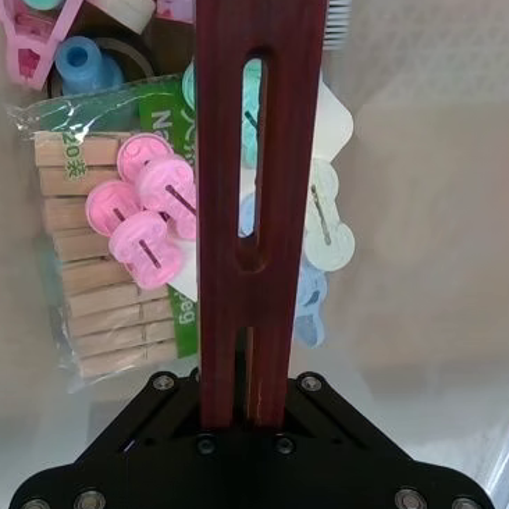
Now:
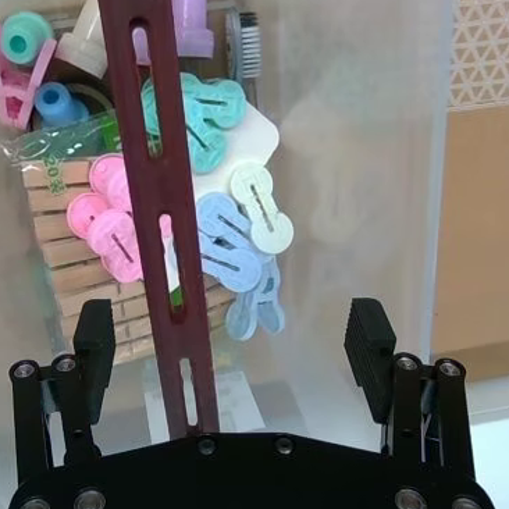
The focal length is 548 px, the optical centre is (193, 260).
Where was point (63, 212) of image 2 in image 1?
[81, 198]
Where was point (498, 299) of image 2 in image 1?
out of view
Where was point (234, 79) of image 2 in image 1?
hidden
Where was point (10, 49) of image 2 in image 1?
out of view
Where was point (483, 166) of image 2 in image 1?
out of view
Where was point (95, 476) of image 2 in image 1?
on the gripper
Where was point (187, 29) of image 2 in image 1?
out of view
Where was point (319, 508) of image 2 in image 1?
on the gripper
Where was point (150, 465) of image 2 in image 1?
on the gripper
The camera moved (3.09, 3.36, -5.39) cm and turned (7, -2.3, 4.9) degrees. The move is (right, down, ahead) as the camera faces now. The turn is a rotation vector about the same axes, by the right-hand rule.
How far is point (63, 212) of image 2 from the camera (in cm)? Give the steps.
In image 1: (81, 198)
Lens distortion: small
With the camera's turn undone = (81, 198) rotated by (-7, 2.3, -4.9) degrees = (102, 274)
Disparity in y = 274 - 212 = 62 px
Pixels from centre = 274 - 260 = 14 px
Depth = (focal length × move down - pixels from centre × move ahead) / disparity = (548 × 3.36 - 14 × (-5.39)) / 62 = (1841.28 - (-75.46)) / 62 = 1916.74 / 62 = 30.9 cm
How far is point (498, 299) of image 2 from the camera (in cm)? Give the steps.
In image 1: out of view, so can't triangulate
Depth ≈ 40.3 cm
